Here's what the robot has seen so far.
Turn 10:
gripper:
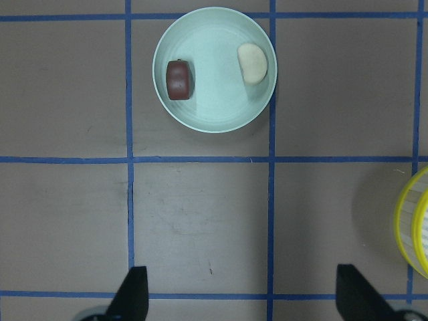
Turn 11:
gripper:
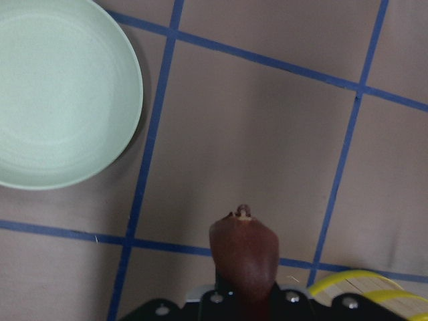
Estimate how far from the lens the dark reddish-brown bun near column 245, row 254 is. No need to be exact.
132 millimetres

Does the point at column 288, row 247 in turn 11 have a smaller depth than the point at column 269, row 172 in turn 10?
Yes

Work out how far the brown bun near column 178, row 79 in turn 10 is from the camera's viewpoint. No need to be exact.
480 millimetres

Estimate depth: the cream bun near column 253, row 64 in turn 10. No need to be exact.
477 millimetres

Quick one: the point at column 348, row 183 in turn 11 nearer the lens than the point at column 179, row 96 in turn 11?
No

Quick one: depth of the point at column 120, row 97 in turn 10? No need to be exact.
521 millimetres

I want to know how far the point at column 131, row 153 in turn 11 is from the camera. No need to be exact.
340 millimetres

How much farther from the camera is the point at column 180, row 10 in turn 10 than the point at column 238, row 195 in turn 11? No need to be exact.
140 millimetres

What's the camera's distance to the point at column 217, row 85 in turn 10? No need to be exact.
515 millimetres

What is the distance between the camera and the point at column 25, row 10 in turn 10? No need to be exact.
516 millimetres

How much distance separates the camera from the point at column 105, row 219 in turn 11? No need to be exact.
342 millimetres

